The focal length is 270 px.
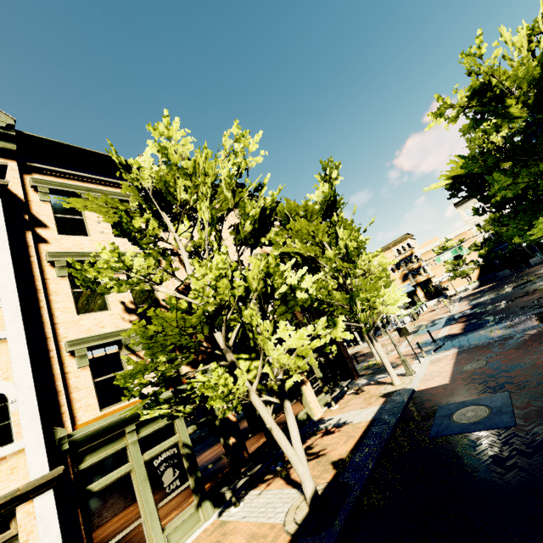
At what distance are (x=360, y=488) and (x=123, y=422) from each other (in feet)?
21.3

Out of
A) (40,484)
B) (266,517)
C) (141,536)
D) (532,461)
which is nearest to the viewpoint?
(532,461)

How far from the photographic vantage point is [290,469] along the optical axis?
30.2 feet

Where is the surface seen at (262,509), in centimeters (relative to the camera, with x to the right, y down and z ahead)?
(-25, 661, 754)

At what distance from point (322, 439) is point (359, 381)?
7017 mm

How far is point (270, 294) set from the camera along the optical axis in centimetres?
743

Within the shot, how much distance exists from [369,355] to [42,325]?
2403cm

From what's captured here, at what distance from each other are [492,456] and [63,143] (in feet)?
53.0

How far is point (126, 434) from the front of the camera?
777cm

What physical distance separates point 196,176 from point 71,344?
6120 mm

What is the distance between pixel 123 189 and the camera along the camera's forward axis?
8.52 meters

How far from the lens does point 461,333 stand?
17.2 metres

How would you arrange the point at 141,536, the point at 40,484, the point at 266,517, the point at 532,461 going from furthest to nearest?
the point at 141,536 → the point at 266,517 → the point at 40,484 → the point at 532,461

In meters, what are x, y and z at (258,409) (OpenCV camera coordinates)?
(-0.33, 3.41, 6.72)

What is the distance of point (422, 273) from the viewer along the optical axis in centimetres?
4575

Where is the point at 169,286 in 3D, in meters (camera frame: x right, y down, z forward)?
(-4.29, 0.62, 11.38)

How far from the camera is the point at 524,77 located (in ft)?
27.5

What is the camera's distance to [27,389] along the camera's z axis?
625cm

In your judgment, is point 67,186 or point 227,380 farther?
point 67,186

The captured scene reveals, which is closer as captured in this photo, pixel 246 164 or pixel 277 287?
pixel 277 287

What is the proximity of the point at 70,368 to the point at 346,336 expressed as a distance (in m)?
8.05

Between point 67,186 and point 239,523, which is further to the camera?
point 67,186

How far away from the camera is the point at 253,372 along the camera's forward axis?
316 inches
